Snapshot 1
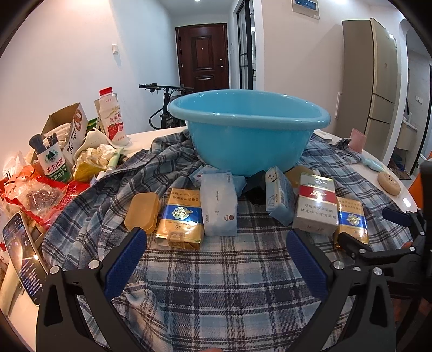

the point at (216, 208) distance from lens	20.4 centimetres.
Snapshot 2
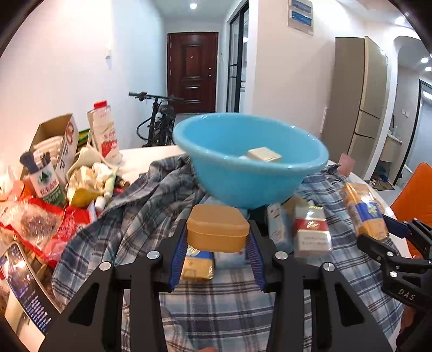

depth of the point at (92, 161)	33.7 centimetres.
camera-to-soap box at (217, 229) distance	10.1 centimetres.
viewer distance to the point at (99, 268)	5.6 centimetres.
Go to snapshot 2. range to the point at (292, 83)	131.8 centimetres.
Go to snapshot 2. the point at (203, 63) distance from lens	316.8 centimetres.
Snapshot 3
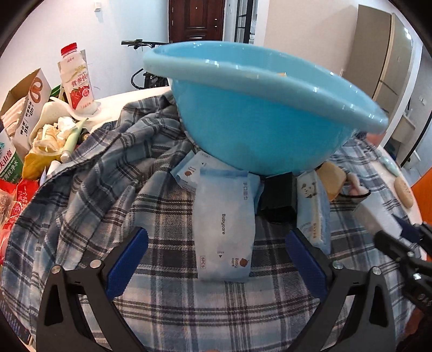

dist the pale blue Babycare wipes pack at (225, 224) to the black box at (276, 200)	5.5 centimetres.
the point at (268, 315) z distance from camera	9.8 centimetres.
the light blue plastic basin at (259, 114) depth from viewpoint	9.9 centimetres.
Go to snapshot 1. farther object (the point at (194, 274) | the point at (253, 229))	The point at (253, 229).
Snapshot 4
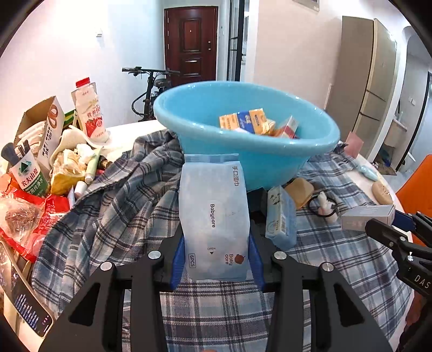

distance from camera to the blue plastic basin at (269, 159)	17.2 centimetres.
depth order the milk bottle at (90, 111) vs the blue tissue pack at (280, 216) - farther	The milk bottle.
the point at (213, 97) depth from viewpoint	34.3 centimetres.
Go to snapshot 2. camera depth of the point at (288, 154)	37.7 centimetres.
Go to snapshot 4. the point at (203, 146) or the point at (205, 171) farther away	The point at (203, 146).
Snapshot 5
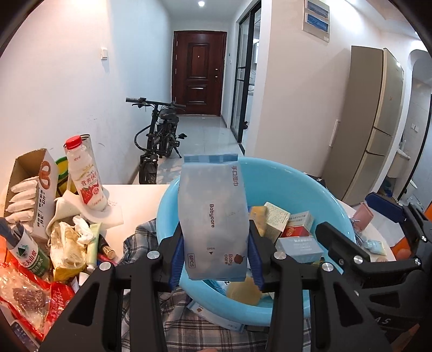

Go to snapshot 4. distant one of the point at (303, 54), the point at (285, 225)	The point at (303, 54).
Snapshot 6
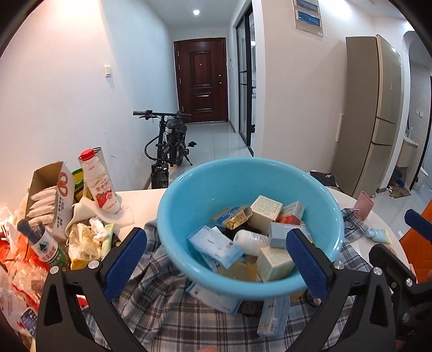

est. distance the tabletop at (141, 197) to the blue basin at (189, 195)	23.7 centimetres.
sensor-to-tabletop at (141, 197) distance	47.2 centimetres.
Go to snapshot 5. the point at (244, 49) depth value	186.4 centimetres.
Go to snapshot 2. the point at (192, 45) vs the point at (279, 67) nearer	The point at (279, 67).
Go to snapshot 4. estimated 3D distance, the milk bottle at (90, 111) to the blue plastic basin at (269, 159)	41.4 centimetres.
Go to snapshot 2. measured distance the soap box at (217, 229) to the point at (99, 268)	7.3 centimetres.
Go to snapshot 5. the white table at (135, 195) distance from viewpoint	41.0 centimetres.
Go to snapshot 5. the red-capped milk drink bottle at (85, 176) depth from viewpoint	28.1 centimetres.
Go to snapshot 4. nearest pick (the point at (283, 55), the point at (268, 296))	The point at (268, 296).
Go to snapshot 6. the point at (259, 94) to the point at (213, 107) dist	251.6 centimetres.
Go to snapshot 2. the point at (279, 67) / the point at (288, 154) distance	139.4 centimetres.
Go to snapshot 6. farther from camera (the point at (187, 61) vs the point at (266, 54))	The point at (187, 61).
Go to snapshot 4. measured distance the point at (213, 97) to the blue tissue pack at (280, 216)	29.3 centimetres.
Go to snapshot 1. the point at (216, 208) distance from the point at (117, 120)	40.3 centimetres.
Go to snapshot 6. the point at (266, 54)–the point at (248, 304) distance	156.0 centimetres.
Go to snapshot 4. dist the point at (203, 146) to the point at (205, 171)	8.9 centimetres.
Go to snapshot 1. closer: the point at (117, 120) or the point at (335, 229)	The point at (335, 229).
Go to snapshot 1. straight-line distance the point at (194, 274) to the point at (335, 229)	16.8 centimetres.
